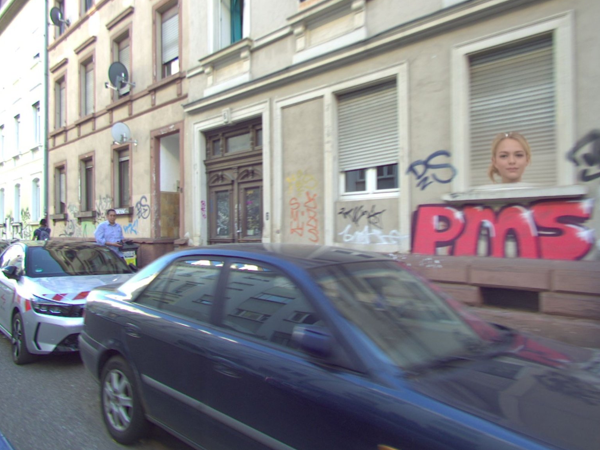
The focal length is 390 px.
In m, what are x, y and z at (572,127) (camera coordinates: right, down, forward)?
(3.14, -1.10, 4.62)

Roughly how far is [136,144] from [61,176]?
628 cm

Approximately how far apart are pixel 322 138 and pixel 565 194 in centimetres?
370

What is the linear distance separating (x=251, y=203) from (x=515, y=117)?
16.7ft

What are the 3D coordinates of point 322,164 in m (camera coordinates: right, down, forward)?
(0.39, -1.03, 6.90)

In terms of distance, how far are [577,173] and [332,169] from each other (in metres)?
3.39

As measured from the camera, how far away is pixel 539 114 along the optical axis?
4978mm

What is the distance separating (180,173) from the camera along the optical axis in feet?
31.4

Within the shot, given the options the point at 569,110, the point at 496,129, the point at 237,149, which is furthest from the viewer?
the point at 237,149

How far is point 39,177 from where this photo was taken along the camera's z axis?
16.2m

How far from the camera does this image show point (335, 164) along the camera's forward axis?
22.0 feet

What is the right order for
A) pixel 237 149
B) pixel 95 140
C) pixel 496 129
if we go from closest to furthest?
pixel 496 129, pixel 237 149, pixel 95 140

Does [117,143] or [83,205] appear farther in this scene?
[83,205]

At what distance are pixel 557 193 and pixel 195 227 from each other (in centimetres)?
708

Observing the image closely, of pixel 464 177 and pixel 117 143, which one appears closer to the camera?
pixel 464 177

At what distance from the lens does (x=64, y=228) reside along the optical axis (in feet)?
47.5

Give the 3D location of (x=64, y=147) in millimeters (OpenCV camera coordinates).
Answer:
(-8883, -2840, 14469)

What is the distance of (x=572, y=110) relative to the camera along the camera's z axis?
4.58 metres

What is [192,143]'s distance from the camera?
9216 mm

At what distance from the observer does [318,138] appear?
696cm

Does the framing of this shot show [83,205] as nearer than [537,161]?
No

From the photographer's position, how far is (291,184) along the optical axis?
733cm

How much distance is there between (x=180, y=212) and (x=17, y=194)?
14.2 metres
